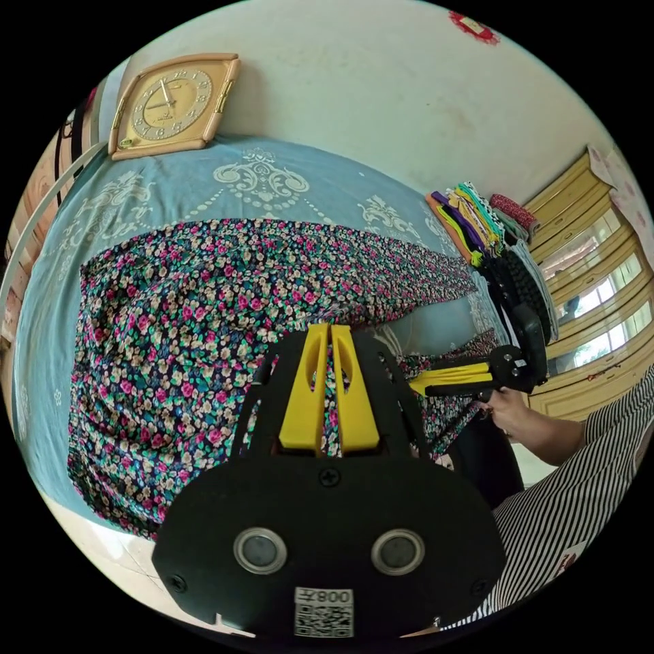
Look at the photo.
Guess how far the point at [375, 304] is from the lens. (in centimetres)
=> Somewhere near 37.2 cm.
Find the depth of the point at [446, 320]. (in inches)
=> Close to 20.8 in.
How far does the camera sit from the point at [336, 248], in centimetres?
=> Roughly 40.2 cm from the viewpoint.
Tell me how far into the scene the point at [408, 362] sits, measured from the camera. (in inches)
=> Its depth is about 14.2 in.
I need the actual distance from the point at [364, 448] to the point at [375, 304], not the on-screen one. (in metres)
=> Roughly 0.334 m.
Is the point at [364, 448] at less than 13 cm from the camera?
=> Yes
